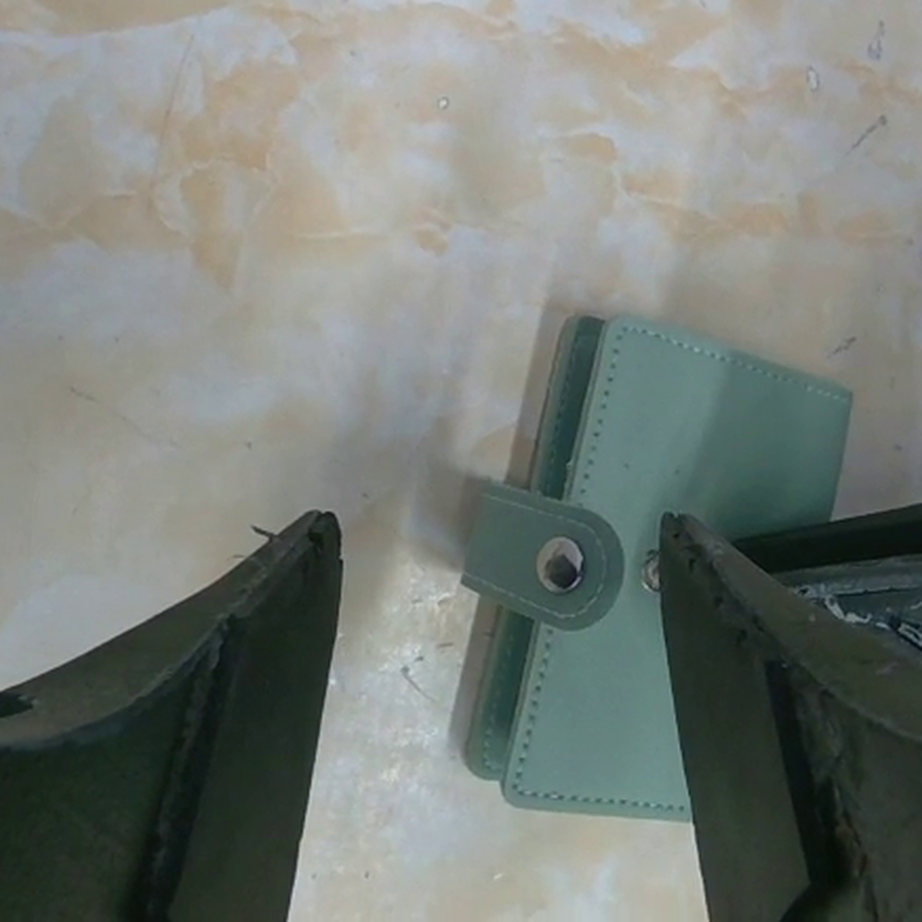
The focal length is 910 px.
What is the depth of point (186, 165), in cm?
17.1
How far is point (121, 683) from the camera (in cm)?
7.9
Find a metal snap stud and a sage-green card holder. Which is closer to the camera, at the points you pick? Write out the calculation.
Metal snap stud: at (558, 554), depth ~ 16.8 cm
Sage-green card holder: at (689, 428), depth ~ 19.8 cm
Compare the depths: 16.8 < 19.8
Answer: metal snap stud
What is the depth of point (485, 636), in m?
0.199
